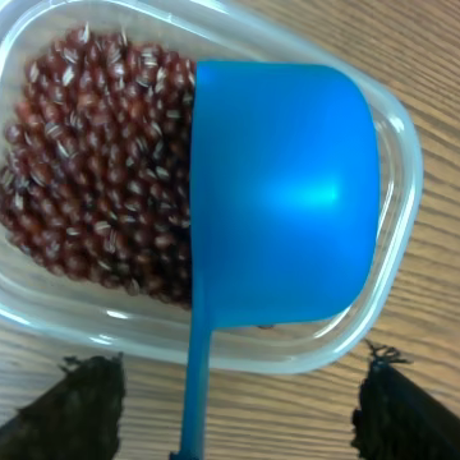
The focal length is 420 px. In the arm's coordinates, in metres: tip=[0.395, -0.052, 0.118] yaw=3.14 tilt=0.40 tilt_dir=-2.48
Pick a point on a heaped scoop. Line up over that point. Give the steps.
Heaped scoop: at (283, 136)
Spot straight below the gripper: (190, 284)
Error right in the picture ≈ 0.014 m
Error up in the picture ≈ 0.055 m
Picture right, in the arm's axes = (cos(yaw), sin(yaw)) = (cos(3.14), sin(3.14)) = (-1.000, 0.002)
Picture up, in the arm's axes = (-sin(yaw), cos(yaw)) = (-0.002, -1.000)
Move = error right · picture right + error up · picture up = 0.014 · (-1.000, 0.002) + 0.055 · (-0.002, -1.000) = (-0.014, -0.055) m
New position = tip + move = (0.395, -0.052) + (-0.014, -0.055) = (0.381, -0.107) m
Distance to move = √((-0.014)² + (-0.055)²) = 0.057 m
Lined up before moving (within 0.02 m)? 0.057 ≥ 0.02, so no
